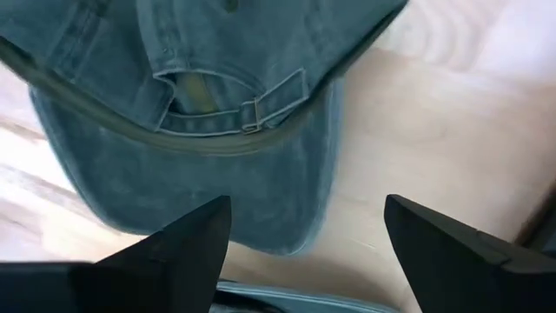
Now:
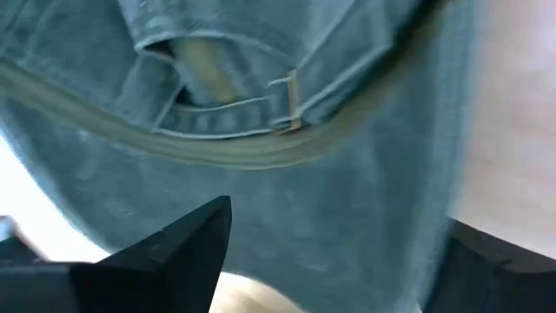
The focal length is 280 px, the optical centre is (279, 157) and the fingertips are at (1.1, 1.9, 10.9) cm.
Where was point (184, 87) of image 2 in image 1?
[174, 100]
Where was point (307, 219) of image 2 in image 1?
[262, 185]
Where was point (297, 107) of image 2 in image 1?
[261, 118]
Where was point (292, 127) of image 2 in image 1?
[255, 130]
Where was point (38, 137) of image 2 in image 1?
[71, 133]
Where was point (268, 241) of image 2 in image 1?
[237, 203]
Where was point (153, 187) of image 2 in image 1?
[149, 170]
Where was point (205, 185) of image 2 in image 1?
[189, 168]
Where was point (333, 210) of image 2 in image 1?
[278, 178]
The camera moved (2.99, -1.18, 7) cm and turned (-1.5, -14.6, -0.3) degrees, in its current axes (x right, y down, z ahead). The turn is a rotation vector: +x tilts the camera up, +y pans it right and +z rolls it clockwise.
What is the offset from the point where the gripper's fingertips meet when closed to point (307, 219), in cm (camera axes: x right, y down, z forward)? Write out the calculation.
Match in image 1: (262, 185)
Lens distortion: small
With the camera's turn undone = (262, 185) rotated by (1.5, 14.6, 0.3) degrees = (334, 178)
Shift in y = 178 - 219 = -41 px
Pixels from centre = 178 - 157 = 21 px
Depth = (focal length × move down - pixels from centre × move ahead) / shift = (280 × (-1.18) - 21 × 7) / (-41) = (-330.4 - 147) / (-41) = -477.4 / (-41) = 11.6 cm
Right of the camera = (x - centre x) × depth / focal length = (307 - 279) × 11.6 / 280 = 1.2 cm
Down from the camera = (y - centre y) × depth / focal length = (219 - 157) × 11.6 / 280 = 2.6 cm
From the fingertips = (right, down, depth) - fingertips = (1.2, 2.6, 11.6) - (1.1, 1.9, 10.9) = (0.1, 0.7, 0.7) cm
Would the fingertips close on that exact spot? yes
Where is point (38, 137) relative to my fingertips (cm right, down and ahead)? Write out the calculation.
Match in image 1: (71, 133)
Lens distortion: small
With the camera's turn undone = (71, 133) rotated by (1.5, 14.6, 0.3) degrees = (166, 129)
Shift in x = 166 - 38 = 128 px
Pixels from centre = 166 - 279 = -113 px
Depth = (focal length × move right - pixels from centre × move ahead) / shift = (280 × 2.99 - (-113) × 7) / 128 = (837.2 - (-791)) / 128 = 1628.2 / 128 = 12.7 cm
Right of the camera ≈ -11.1 cm
Down from the camera ≈ -0.9 cm
From the fingertips = (right, down, depth) - fingertips = (-11.1, -0.9, 12.7) - (1.1, 1.9, 10.9) = (-12.2, -2.8, 1.8) cm
Would the fingertips close on that exact spot? no
